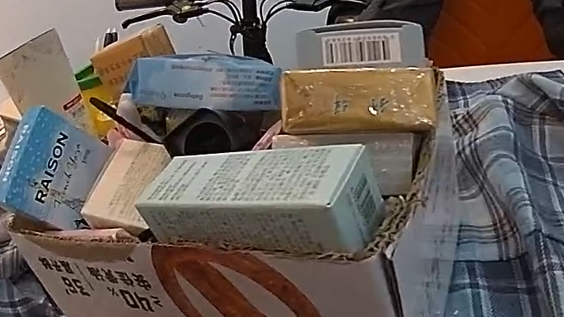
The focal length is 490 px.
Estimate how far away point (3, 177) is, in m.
0.216
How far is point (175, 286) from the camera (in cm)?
17.9
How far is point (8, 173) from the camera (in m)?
0.215
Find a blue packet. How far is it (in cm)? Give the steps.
Position in the image: (160, 81)
Opposite edges: (202, 108), (203, 53)
Apparent size = sqrt((203 - 202)^2 + (108 - 53)^2) = 55 px
Real size: about 2.6 cm
Depth = focal length * real size / apparent size = 490 * 2.6 / 55 = 23.2 cm
